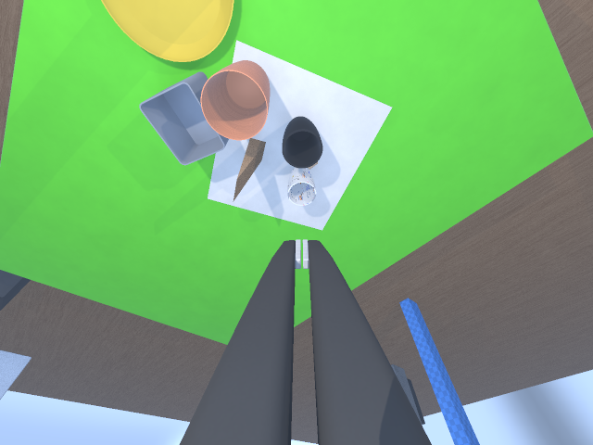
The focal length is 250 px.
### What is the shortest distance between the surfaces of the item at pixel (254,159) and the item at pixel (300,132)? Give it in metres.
0.048 metres

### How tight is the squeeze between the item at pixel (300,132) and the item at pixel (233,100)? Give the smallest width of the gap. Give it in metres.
0.043 metres

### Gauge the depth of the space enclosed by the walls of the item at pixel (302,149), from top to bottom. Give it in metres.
0.095 metres

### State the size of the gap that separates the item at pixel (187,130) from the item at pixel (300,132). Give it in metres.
0.095 metres

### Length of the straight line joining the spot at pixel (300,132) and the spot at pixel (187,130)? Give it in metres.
0.219 metres

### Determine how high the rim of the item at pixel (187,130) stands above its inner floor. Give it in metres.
0.088 metres

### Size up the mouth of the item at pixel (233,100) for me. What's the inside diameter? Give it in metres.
0.085 metres

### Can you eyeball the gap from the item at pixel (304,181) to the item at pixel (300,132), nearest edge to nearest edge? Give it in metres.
0.034 metres

